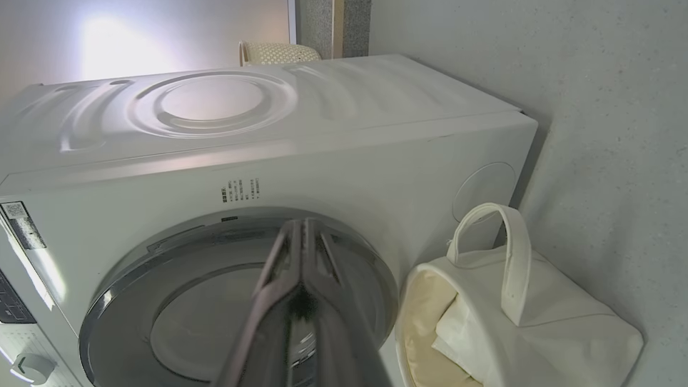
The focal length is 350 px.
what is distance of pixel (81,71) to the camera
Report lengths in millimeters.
1028 mm
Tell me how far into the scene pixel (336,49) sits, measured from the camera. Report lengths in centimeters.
104.3 cm
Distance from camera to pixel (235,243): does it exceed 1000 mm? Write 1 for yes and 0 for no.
0
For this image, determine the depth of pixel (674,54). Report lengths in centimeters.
39.1 cm
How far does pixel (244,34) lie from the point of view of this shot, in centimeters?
117.4 cm
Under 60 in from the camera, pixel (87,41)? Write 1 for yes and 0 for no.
1
